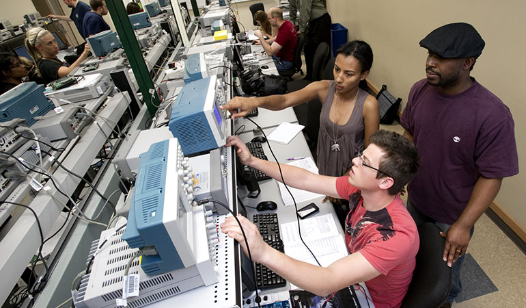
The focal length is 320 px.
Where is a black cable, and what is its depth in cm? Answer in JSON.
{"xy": [287, 189], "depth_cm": 153.7}
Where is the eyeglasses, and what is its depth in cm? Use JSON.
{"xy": [370, 166], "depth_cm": 111.5}
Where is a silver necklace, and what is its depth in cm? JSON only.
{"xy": [336, 133], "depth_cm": 155.9}
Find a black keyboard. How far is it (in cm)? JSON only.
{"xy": [274, 243], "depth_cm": 134.6}
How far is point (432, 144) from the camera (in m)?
1.312
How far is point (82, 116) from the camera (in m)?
1.817
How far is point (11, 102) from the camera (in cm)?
160.4
